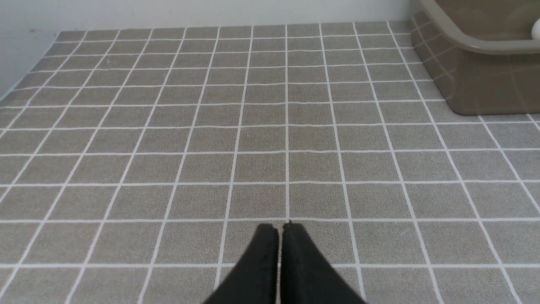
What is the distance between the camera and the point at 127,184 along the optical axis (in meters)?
0.315

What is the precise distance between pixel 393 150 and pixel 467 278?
131mm

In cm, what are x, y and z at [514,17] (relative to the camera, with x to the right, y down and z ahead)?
(32.4, -18.6, 51.1)

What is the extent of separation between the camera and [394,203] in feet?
1.000

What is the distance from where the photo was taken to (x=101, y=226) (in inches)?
11.14

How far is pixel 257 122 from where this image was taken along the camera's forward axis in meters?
0.380

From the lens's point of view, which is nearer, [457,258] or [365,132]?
[457,258]

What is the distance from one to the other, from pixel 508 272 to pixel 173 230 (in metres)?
0.235

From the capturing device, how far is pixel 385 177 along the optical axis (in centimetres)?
32.6

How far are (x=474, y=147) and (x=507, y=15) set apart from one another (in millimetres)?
265

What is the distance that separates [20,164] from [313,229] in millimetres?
260

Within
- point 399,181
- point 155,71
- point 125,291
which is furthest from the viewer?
point 155,71

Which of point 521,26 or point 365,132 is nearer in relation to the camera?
point 365,132

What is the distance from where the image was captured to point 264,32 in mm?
536

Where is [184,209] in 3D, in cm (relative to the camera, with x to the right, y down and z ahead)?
(-6.7, 4.1, 29.6)

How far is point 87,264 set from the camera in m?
0.259

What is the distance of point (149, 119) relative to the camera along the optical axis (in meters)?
0.382

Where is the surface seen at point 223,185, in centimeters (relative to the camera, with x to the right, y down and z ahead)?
(-4.0, 2.4, 31.5)

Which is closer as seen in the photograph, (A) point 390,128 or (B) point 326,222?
(B) point 326,222

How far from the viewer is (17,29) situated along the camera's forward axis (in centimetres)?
54.3

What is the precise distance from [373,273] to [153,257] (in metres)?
0.150

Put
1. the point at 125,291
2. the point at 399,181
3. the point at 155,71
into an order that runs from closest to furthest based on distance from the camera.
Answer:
the point at 125,291 → the point at 399,181 → the point at 155,71

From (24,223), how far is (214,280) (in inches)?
6.09
